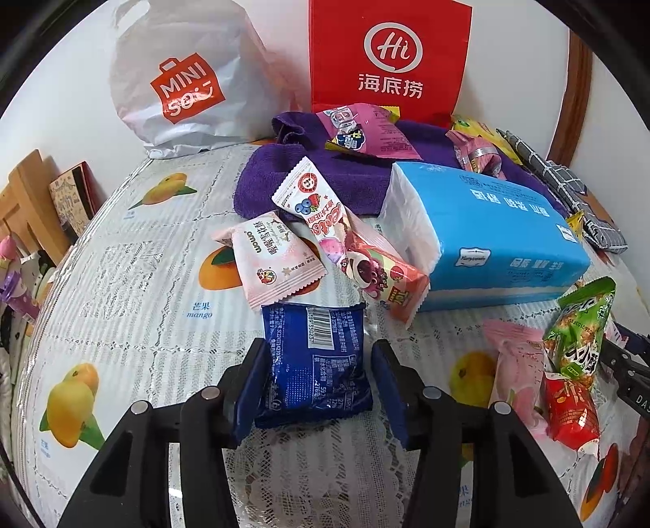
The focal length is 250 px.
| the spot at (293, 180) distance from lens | 0.158 m |
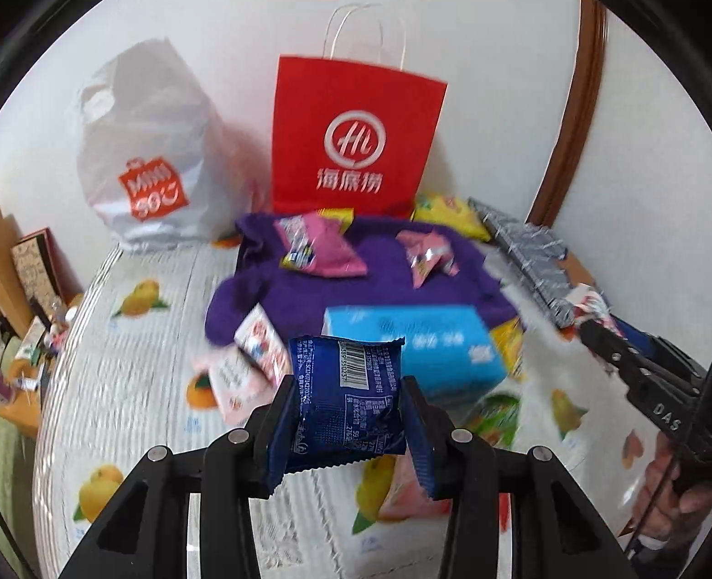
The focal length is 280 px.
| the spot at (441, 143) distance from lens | 0.502 m |
